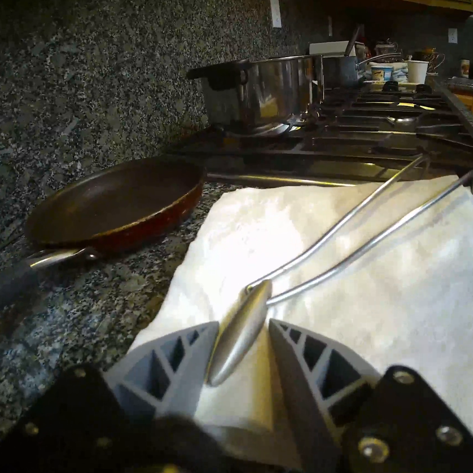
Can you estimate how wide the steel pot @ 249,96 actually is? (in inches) Around 3.6 inches.
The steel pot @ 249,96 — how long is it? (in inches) Around 7.2 inches.
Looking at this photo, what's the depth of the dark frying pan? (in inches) Around 12.4 inches.
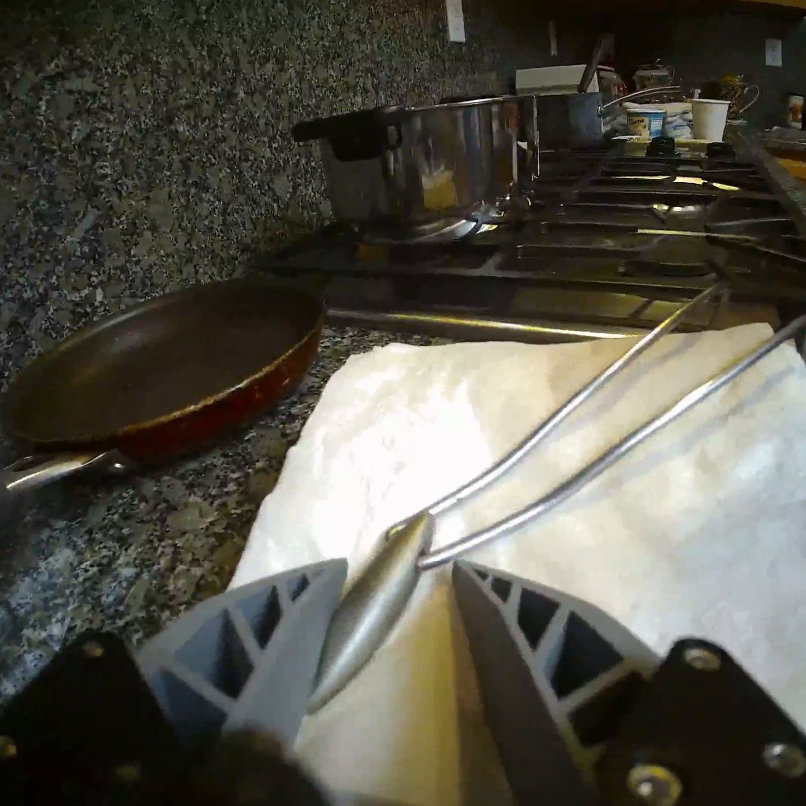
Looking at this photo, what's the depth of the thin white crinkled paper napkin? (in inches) Around 4.3 inches.
